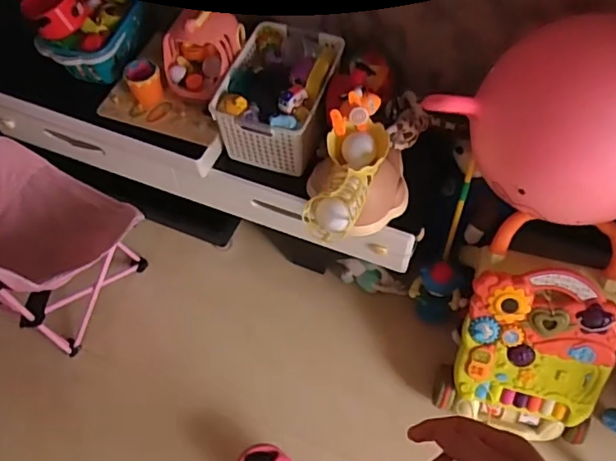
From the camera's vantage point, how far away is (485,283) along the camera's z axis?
1.193 meters

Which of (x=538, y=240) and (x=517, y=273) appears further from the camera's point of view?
(x=538, y=240)

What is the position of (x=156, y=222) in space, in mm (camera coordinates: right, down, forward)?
(-434, -22, 1575)

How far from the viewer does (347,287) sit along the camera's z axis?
155.4 centimetres

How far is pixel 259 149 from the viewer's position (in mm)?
1253

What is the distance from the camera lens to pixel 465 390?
1.262 m

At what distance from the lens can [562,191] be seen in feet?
3.270

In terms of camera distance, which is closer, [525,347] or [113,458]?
[525,347]

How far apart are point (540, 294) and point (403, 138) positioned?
447 mm

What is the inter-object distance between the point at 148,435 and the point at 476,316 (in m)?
0.953

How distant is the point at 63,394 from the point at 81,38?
924 millimetres

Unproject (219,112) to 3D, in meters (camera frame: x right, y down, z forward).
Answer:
(-0.191, -0.254, 1.186)

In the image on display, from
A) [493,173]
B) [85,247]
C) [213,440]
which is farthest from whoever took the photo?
[213,440]

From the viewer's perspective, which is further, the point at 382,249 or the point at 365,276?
the point at 365,276

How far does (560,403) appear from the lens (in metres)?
1.241

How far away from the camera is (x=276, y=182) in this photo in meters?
1.327

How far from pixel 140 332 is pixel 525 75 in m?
1.194

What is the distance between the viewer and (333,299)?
1.568m

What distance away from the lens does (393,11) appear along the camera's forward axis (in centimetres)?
125.4

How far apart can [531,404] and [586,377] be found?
5.59 inches

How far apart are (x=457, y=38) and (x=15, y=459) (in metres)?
1.536

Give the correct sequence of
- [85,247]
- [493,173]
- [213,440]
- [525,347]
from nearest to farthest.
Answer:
[493,173] → [525,347] → [85,247] → [213,440]

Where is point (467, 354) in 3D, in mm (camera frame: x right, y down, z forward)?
(360, 281, 1239)
